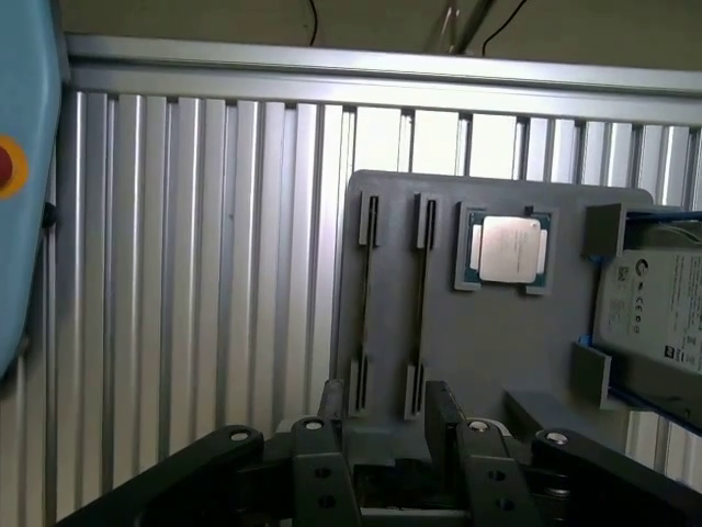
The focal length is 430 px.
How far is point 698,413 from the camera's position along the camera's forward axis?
205mm

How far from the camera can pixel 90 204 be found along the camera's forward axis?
29.5cm

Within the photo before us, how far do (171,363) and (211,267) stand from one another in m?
0.074

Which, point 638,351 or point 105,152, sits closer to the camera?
point 638,351

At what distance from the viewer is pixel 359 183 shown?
0.950 feet

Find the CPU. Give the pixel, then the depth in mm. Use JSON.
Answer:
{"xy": [510, 249], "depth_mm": 277}

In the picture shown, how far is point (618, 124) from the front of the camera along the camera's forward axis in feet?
0.970

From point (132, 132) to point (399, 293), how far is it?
0.697 feet

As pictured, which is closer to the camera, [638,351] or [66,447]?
[638,351]

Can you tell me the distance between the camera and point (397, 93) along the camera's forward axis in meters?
0.292

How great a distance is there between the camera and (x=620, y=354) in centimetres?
26.1

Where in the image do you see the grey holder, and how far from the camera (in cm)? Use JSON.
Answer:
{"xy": [494, 352], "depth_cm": 29.5}

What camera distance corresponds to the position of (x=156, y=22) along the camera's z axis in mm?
1112

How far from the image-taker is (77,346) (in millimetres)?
299

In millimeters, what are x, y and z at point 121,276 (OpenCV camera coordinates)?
(-159, 5, 298)

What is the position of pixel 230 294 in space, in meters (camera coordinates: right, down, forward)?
(-0.083, 0.018, 0.300)

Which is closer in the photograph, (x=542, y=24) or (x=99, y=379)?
(x=99, y=379)

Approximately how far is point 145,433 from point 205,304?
0.102 meters

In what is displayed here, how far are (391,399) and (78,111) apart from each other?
0.288 m
